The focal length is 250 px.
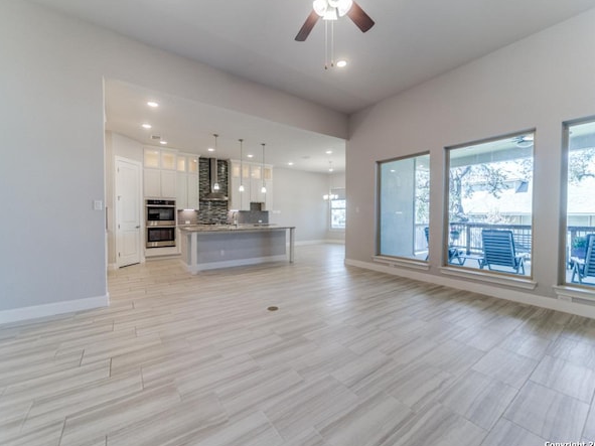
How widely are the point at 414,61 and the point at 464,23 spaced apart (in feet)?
2.72

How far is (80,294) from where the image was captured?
10.2 ft

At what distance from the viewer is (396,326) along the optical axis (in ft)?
9.18

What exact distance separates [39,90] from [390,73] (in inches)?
196

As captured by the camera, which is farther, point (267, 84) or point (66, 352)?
point (267, 84)

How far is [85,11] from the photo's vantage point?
2836 mm

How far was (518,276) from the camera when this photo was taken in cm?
374

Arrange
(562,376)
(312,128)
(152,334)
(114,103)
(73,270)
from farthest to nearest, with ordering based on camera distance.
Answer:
(312,128), (114,103), (73,270), (152,334), (562,376)

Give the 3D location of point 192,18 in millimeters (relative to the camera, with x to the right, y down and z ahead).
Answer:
(-1287, -2497, 2946)

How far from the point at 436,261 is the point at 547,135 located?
234cm

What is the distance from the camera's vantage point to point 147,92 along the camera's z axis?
11.7ft

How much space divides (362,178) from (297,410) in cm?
502

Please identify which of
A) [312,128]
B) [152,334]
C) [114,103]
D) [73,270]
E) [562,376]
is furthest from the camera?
[312,128]

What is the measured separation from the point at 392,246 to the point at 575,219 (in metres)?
2.75

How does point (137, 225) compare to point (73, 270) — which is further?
point (137, 225)

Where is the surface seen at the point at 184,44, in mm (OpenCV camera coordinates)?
(-1605, -2523, 3417)

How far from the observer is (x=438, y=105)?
14.6 ft

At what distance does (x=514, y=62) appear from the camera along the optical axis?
360 centimetres

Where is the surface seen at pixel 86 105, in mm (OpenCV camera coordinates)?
(-2726, -1515, 3071)

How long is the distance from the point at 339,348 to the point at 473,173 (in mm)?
3820

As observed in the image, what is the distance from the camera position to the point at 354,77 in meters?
4.32

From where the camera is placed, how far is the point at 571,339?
2.58 meters

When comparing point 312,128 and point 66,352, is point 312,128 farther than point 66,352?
Yes
